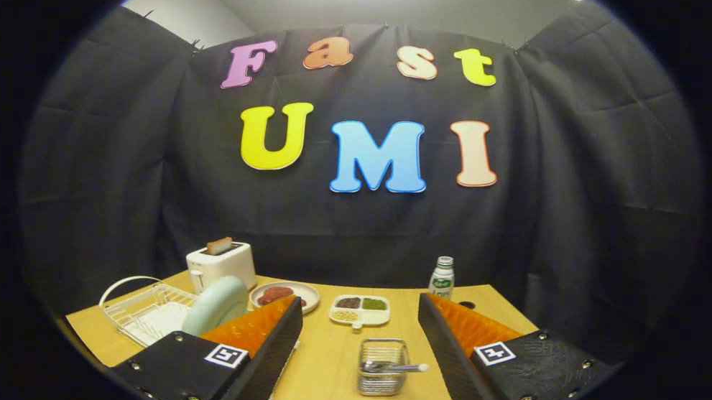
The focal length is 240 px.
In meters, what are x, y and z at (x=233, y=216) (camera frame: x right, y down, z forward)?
(-0.518, 0.077, 0.902)

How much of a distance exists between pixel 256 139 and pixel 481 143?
0.924 m

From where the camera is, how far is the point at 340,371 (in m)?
0.321

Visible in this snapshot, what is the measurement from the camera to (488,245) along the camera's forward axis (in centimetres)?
81.3

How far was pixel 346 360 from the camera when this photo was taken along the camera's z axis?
36.3 centimetres

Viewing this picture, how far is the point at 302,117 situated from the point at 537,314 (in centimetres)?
136.7

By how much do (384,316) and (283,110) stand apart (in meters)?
0.946

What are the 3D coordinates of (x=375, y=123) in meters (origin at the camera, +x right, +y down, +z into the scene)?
(0.074, -0.342, 0.876)

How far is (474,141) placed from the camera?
0.828 m

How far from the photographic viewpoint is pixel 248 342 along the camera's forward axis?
0.081 metres

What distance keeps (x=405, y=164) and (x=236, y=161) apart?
0.699 meters

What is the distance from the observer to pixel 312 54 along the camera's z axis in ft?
2.975

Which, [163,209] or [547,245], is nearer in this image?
[547,245]

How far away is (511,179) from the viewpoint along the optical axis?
2.636ft

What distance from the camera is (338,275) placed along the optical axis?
0.881 m
